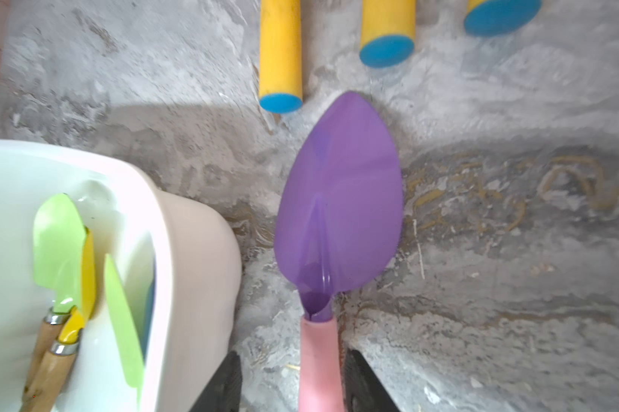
How far off is the pink handle located at (321, 375) from the hand's fingertips? A rough figure will do.
Answer: 2cm.
